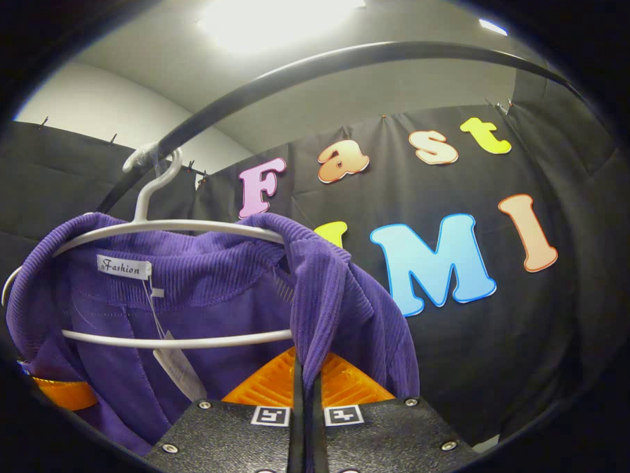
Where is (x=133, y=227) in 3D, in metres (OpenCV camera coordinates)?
(-0.130, -0.010, 0.121)

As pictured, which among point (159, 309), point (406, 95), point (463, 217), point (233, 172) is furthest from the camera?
point (406, 95)

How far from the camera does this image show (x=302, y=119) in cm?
225.5

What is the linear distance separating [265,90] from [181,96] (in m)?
2.583

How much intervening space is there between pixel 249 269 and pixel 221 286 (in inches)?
1.03

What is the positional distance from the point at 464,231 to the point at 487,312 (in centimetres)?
27.7

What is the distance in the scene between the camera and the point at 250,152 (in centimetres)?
271.8

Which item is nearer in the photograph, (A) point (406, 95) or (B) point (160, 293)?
(B) point (160, 293)

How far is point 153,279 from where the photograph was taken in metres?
0.129

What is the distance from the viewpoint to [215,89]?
1615 mm

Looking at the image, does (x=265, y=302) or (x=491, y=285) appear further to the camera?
(x=491, y=285)

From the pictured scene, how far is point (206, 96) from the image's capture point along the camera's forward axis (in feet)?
5.553

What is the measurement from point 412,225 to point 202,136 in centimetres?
242.3

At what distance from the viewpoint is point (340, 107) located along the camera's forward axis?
2.096 m

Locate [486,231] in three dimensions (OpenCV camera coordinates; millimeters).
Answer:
(526, -25, 530)

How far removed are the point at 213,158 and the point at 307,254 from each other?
2.559 meters

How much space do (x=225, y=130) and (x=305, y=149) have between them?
1.911m

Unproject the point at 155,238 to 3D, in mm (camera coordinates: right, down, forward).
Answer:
(-125, 1, 142)

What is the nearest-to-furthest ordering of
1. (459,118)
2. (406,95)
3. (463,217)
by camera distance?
(463,217)
(459,118)
(406,95)

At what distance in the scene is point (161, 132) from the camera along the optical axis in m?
1.561

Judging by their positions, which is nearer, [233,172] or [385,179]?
[385,179]

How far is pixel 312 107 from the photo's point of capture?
2.085 meters

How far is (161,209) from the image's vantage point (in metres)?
0.960
